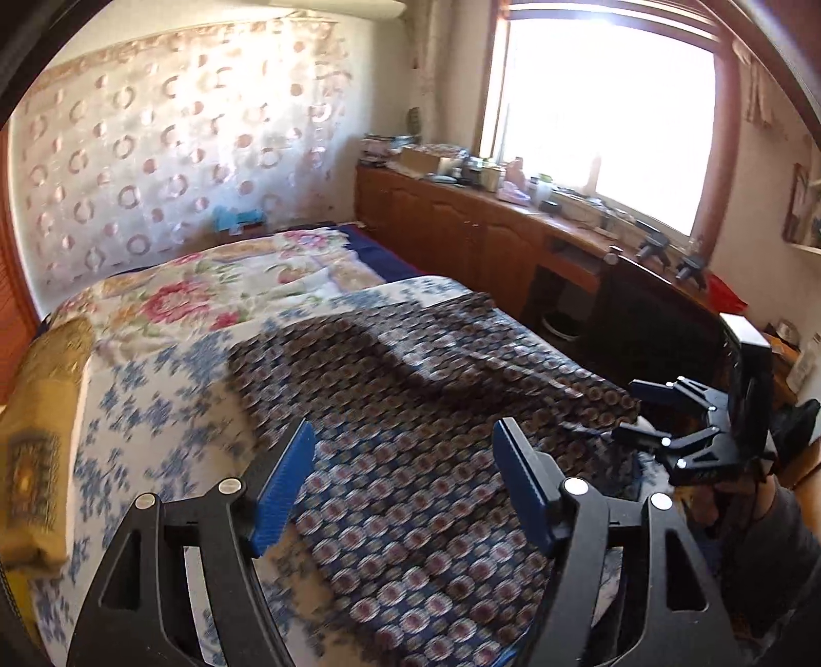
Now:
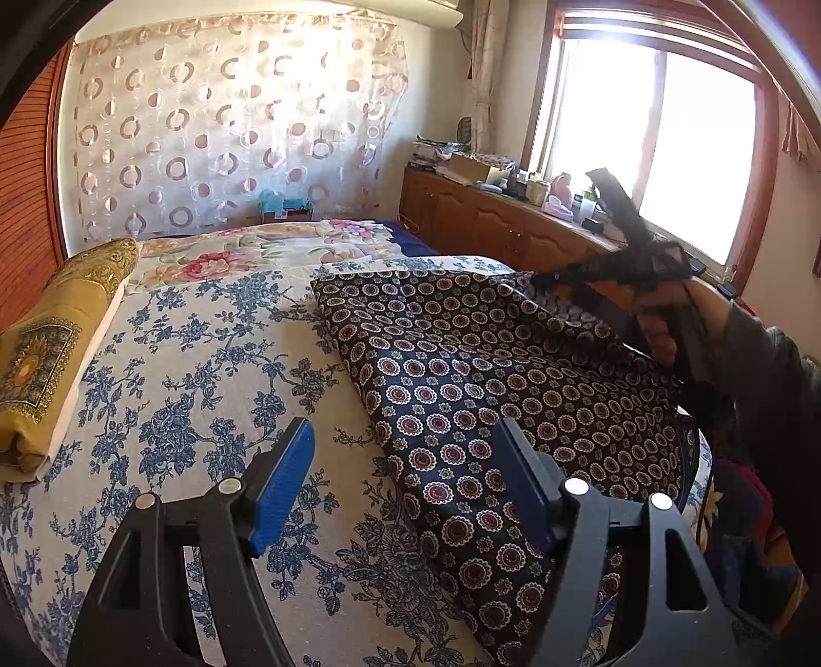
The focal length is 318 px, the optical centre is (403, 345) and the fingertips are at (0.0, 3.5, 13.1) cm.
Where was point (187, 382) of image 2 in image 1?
[164, 470]
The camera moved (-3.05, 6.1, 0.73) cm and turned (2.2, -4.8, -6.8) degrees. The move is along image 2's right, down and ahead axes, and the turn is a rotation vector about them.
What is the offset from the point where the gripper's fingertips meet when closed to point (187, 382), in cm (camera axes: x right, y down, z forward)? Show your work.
In image 1: (164, 470)
Lens distortion: too large to triangulate
Estimated depth ≈ 19.8 cm
Right of the camera ≈ -16.2 cm
Down from the camera ≈ 2.8 cm
Offset = (right, down, depth) − fingertips = (-16.2, 2.8, 19.8) − (0.0, 3.5, 13.1) = (-16.2, -0.7, 6.7) cm
Would the fingertips close on that exact spot? no
